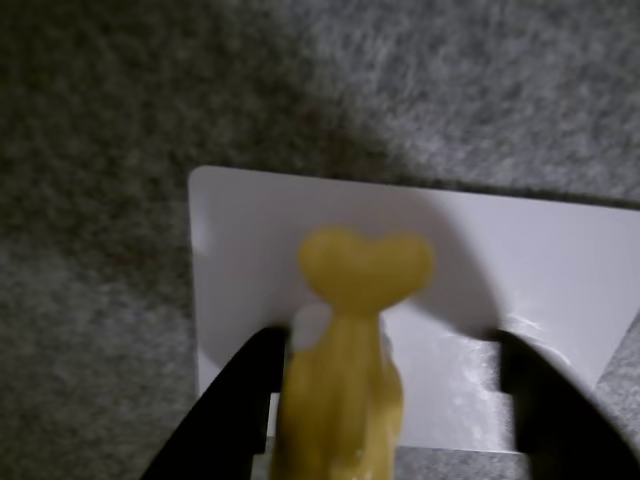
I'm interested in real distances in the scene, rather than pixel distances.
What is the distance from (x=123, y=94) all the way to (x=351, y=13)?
0.076 meters

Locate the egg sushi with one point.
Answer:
(345, 371)

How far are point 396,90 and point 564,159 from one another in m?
0.066

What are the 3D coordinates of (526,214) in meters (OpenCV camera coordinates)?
(0.078, -0.009, 0.090)

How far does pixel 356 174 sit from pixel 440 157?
0.097ft

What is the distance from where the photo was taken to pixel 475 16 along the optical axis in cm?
7.2

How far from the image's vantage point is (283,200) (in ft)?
0.295

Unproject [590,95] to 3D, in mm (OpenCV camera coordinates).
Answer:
(92, -48, 79)

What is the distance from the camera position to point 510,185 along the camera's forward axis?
8.9cm

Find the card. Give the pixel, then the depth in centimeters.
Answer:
(241, 251), 9.6 centimeters

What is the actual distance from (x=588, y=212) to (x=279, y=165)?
11.5cm

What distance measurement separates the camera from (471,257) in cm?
9.5

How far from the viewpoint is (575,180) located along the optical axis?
89 mm

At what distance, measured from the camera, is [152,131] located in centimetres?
8.3

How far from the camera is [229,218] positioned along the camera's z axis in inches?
3.63

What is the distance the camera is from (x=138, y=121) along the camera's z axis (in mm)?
82
